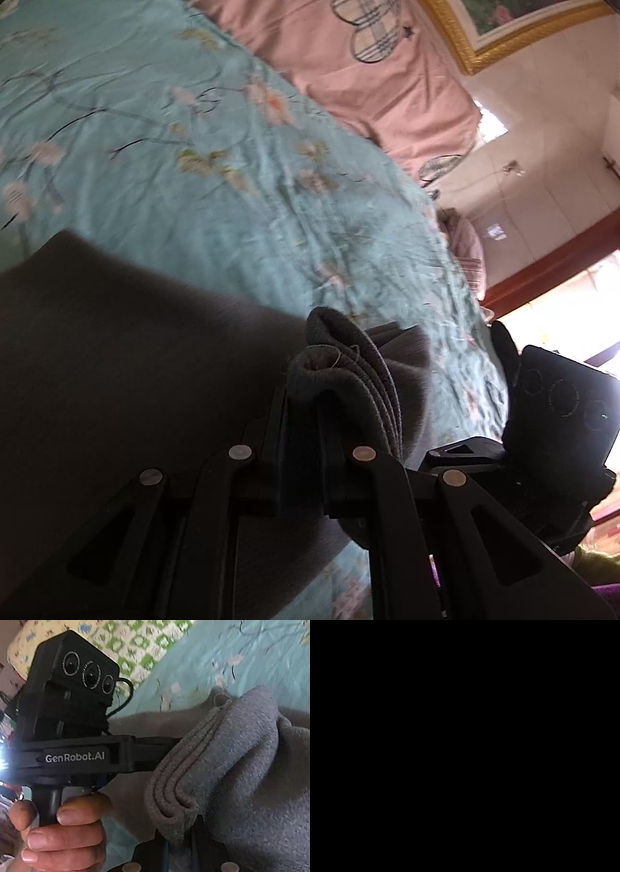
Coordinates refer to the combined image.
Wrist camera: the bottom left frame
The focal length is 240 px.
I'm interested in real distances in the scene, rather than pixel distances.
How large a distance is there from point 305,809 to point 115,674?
0.601 feet

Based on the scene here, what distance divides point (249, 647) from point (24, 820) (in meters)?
0.327

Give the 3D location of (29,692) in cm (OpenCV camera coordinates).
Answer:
(-8.7, -3.8, 14.5)

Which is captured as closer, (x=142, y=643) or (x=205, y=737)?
(x=205, y=737)

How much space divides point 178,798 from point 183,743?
2.8cm

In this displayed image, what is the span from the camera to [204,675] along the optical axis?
1.094 feet

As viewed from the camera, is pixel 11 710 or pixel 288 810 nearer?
pixel 288 810

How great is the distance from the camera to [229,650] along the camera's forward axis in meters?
0.321

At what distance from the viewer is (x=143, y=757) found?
115 millimetres

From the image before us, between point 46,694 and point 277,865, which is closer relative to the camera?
point 277,865

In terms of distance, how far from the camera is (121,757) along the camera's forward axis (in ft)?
0.363

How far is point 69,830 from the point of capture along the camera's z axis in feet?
0.494

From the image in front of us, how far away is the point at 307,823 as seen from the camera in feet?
0.289

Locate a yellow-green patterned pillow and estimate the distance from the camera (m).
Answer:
(111, 624), 0.542 m

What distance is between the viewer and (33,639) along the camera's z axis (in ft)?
1.910

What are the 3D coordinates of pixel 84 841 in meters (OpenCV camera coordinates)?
(-0.052, 0.067, 0.154)

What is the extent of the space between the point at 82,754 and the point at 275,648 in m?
0.260

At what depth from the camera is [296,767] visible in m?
0.102
